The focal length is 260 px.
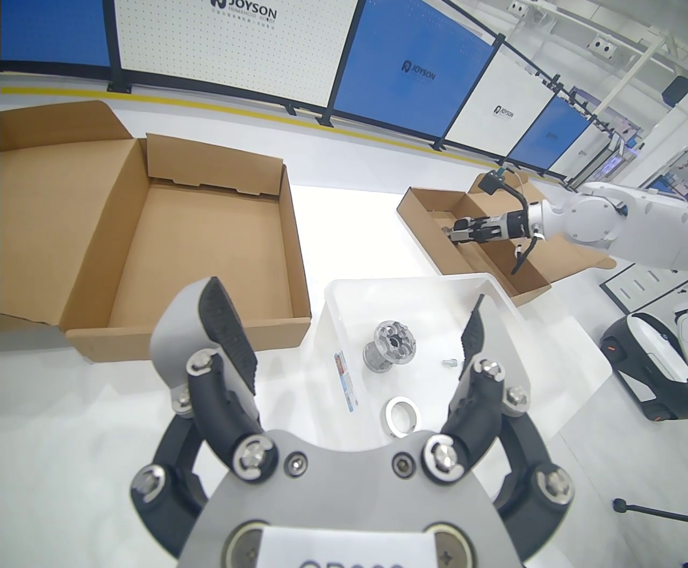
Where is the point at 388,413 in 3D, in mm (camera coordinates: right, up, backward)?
(60, -158, -314)

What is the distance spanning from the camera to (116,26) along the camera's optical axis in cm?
122.6

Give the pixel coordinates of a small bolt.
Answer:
(450, 362)

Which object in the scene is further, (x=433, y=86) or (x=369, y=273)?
(x=433, y=86)

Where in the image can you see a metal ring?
(402, 416)

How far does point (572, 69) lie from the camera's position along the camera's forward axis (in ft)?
8.694

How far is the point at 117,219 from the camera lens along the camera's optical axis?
312 mm

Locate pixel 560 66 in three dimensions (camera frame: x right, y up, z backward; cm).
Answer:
(251.3, 249.1, -261.5)

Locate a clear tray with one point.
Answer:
[345, 293]

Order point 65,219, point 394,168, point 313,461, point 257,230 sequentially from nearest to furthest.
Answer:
point 313,461
point 65,219
point 257,230
point 394,168

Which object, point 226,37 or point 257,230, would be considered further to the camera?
point 226,37

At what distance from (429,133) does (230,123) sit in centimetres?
182.5

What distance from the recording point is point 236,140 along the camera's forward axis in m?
1.562

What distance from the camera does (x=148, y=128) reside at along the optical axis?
1.359 metres

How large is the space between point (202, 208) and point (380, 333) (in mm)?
351

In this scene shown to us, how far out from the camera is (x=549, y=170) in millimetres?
3551

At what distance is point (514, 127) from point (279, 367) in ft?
11.782

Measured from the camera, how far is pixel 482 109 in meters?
2.410

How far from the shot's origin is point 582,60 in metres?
2.577

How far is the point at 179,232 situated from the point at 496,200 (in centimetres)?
73.0
